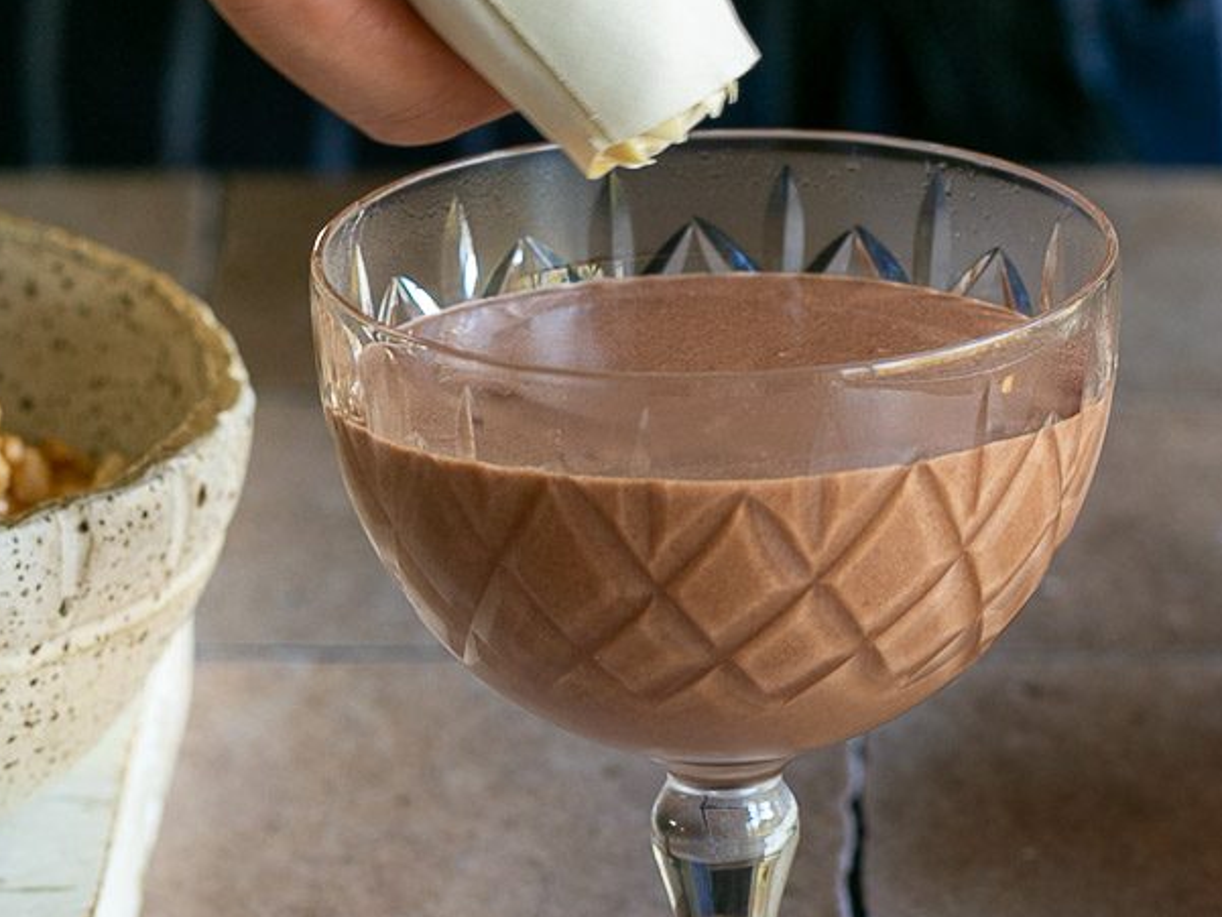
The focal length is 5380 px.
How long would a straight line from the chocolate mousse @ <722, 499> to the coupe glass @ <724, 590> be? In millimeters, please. 12 mm
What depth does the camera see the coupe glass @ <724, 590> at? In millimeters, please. 611 mm
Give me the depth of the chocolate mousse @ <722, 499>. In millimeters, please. 606 mm
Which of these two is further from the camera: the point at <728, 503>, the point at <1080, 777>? the point at <1080, 777>
